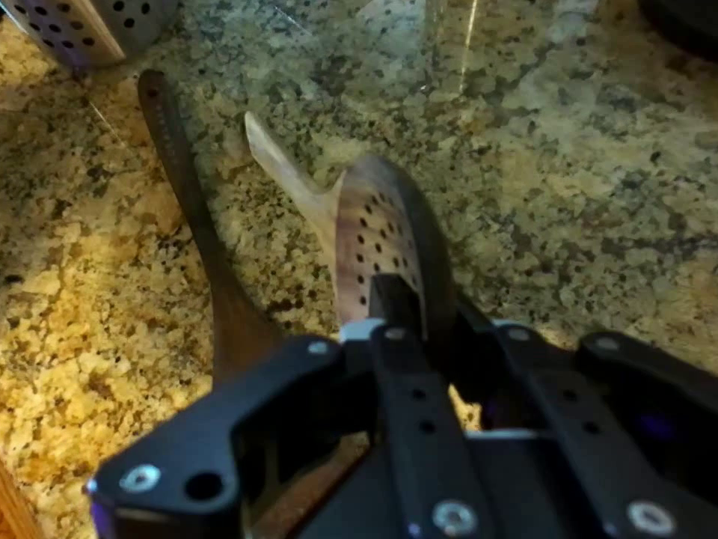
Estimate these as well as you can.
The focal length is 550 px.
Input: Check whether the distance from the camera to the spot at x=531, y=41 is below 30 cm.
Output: no
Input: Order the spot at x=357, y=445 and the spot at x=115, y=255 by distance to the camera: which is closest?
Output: the spot at x=357, y=445
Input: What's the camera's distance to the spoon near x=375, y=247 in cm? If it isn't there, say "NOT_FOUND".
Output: 18.2 cm
